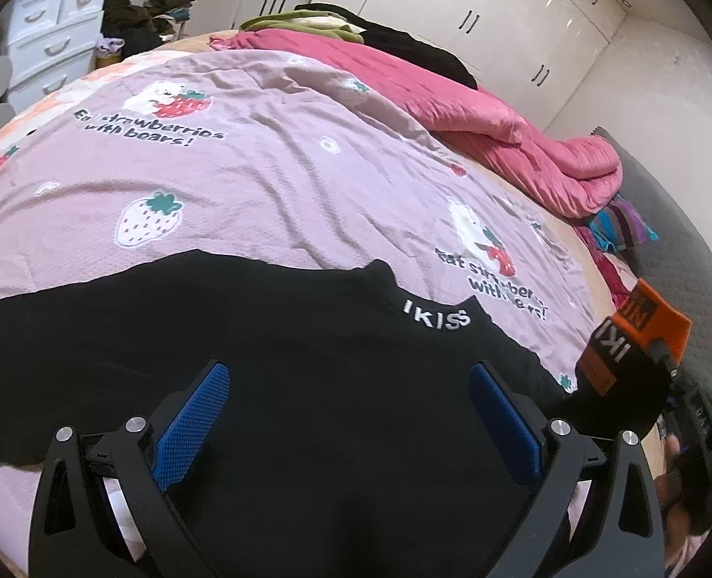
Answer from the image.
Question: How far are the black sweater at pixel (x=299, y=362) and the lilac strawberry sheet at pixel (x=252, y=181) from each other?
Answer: 206 millimeters

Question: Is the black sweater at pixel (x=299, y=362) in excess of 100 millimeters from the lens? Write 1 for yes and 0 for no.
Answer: 1

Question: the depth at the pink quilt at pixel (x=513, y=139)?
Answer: 798 millimeters

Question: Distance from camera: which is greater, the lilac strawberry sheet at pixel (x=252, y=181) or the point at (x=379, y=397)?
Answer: The lilac strawberry sheet at pixel (x=252, y=181)

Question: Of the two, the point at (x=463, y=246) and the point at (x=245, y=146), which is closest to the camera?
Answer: The point at (x=245, y=146)

